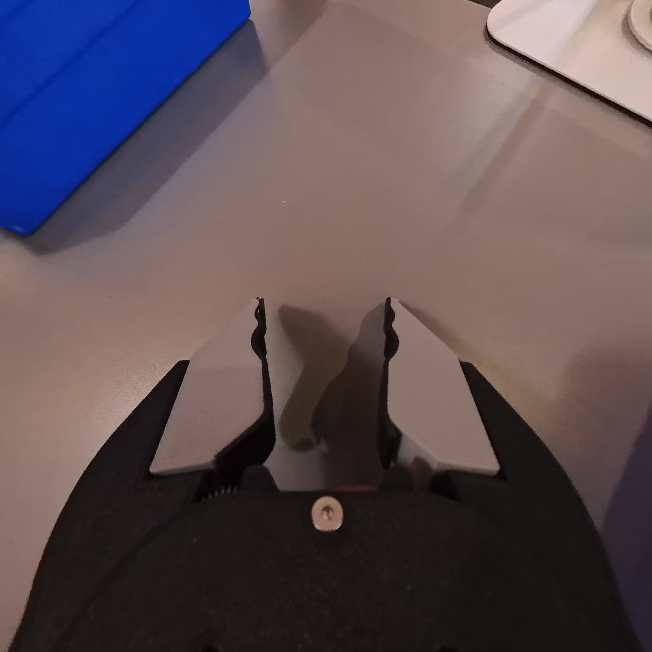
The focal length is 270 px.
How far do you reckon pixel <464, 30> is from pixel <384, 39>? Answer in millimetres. Somewhere around 60 millimetres.
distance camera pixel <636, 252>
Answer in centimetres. I'd estimate 14.8 centimetres.
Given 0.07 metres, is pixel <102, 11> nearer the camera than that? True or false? False.
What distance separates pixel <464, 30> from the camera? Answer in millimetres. Around 209 millimetres.
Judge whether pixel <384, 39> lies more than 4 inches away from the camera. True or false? True.
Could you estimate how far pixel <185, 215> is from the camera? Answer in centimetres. Depth: 19.1 centimetres.
